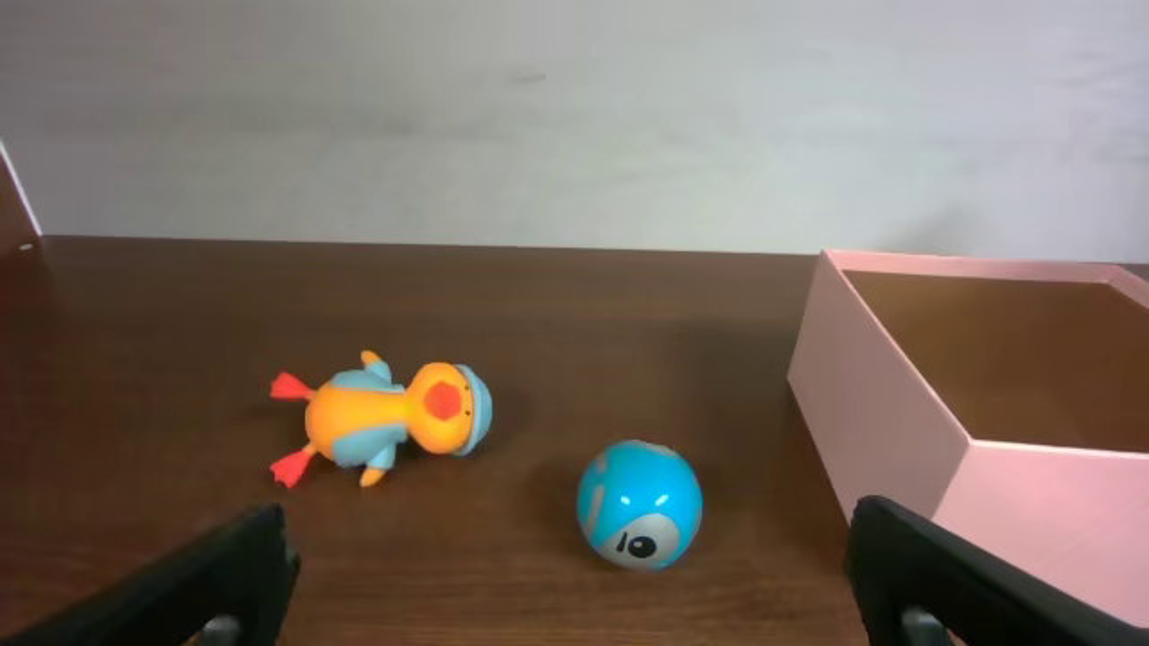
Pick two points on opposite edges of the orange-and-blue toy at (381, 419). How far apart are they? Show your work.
True size ≈ 10.0 cm
Edges: (306, 419), (491, 419)
Apparent size = 491 - 306 = 185 px
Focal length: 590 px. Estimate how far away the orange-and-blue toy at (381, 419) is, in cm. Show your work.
Distance = focal length · true size / apparent size = 590 · 10.0 / 185 = 31.9 cm
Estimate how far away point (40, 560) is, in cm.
27.7
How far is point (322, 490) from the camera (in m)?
0.320
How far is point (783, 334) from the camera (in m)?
0.483
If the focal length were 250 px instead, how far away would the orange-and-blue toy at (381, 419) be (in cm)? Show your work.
Distance = focal length · true size / apparent size = 250 · 10.0 / 185 = 13.5 cm
